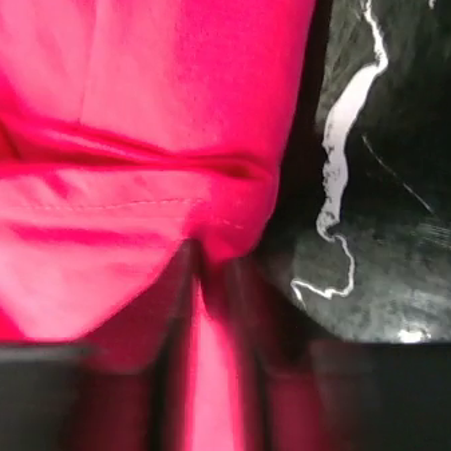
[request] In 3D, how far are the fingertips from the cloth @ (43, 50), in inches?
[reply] about 3.0 inches
